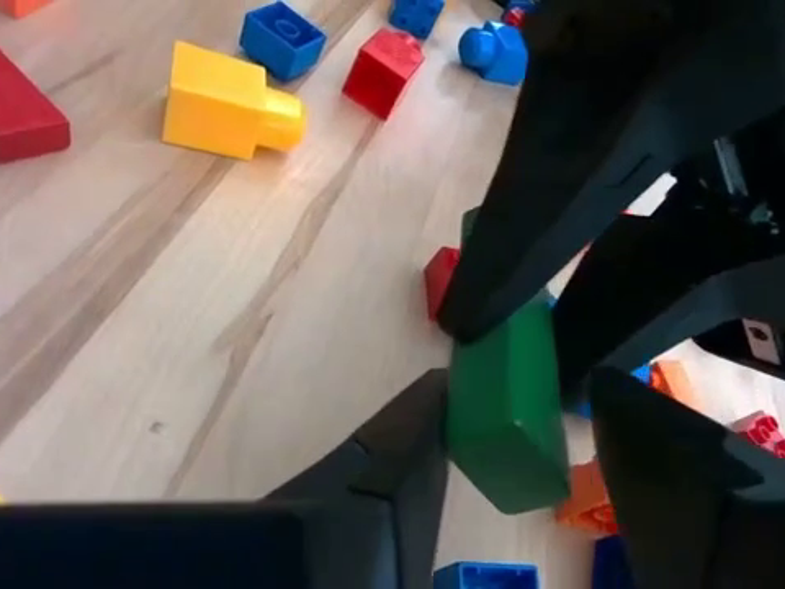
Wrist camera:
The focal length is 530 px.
Prompt: To guide a person at the camera from the blue block at pixel (283, 41) to the small blue cube at pixel (494, 54), do I say go left or right?
Response: Right.

Prompt: Which direction word would guide someone correctly about where the small blue cube at pixel (494, 54) is relative to the blue block at pixel (283, 41), right or left?
Response: Right.

Prompt: Suppose someone insists the small blue cube at pixel (494, 54) is not farther from the camera than the blue block at pixel (283, 41). Are they right or wrong?
Response: Wrong.

Prompt: If a sensor reports each object's distance from the lens in meters, which reading would be higher, the blue block at pixel (283, 41) or the small blue cube at pixel (494, 54)?
Response: The small blue cube.

